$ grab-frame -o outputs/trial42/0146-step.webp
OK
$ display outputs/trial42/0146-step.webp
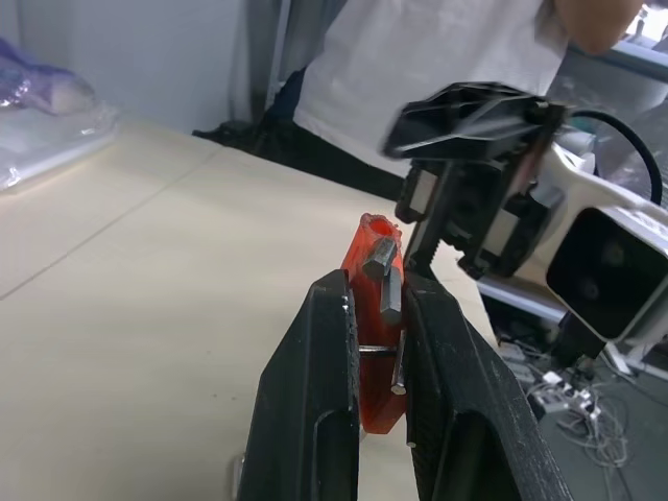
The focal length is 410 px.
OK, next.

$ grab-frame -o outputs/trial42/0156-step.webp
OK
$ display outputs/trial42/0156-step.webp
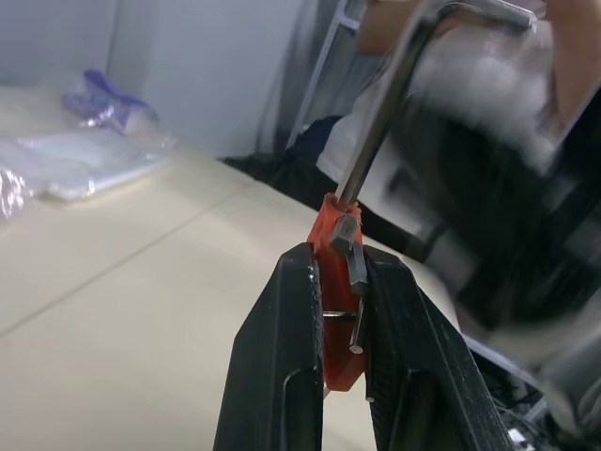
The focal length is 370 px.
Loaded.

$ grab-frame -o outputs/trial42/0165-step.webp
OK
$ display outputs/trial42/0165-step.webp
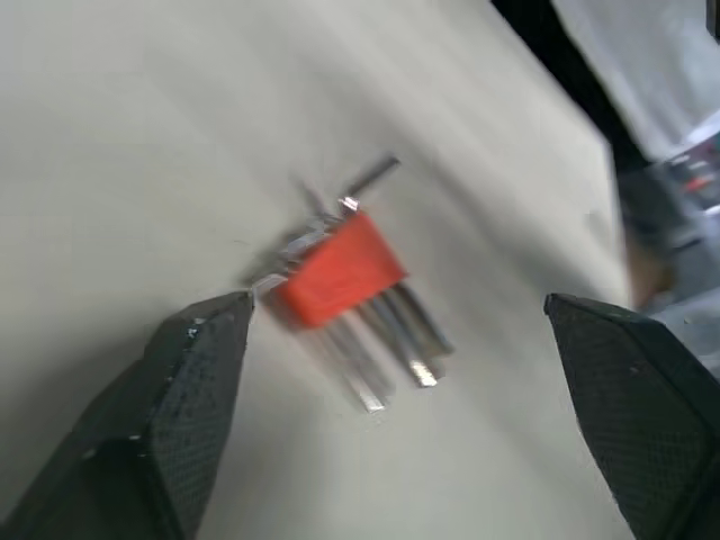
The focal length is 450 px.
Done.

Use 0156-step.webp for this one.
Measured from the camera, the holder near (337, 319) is 8.0 cm away.
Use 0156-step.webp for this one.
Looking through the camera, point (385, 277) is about 7.6 cm away.
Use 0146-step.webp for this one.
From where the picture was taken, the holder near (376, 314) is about 8.6 cm away.
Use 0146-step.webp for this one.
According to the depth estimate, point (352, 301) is 8.2 cm from the camera.
